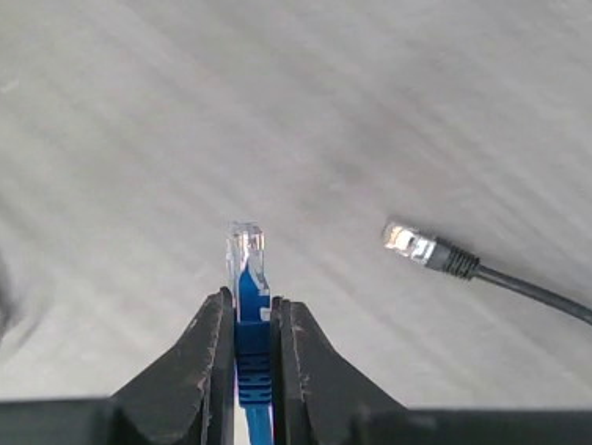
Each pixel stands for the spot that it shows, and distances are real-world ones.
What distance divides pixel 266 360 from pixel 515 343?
194 mm

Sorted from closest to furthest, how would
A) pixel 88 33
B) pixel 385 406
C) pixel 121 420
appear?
pixel 121 420
pixel 385 406
pixel 88 33

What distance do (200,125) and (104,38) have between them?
0.197ft

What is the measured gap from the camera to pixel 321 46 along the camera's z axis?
0.938 ft

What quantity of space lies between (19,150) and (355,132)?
160 mm

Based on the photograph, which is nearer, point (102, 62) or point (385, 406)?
point (385, 406)

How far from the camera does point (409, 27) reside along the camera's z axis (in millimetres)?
285

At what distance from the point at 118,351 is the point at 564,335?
214 mm

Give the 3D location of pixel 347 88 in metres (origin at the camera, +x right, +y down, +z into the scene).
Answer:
(0.024, -0.062, 0.287)

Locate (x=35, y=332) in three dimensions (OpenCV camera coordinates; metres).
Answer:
(-0.128, 0.054, 0.294)

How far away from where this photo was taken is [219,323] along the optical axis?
122 millimetres

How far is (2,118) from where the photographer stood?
0.287 metres

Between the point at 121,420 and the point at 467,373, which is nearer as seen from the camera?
the point at 121,420

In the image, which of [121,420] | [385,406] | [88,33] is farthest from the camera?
[88,33]

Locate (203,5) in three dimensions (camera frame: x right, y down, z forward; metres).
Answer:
(-0.043, -0.100, 0.284)

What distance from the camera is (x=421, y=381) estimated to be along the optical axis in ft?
0.969

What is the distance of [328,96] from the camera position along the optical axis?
11.31 inches

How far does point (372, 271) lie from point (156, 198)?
0.355ft

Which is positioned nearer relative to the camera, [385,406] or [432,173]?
[385,406]

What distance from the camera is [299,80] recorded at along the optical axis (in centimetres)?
28.7

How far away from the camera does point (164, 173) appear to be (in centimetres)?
28.9

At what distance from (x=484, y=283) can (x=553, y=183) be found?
5.6 cm

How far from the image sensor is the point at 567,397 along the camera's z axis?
295 mm
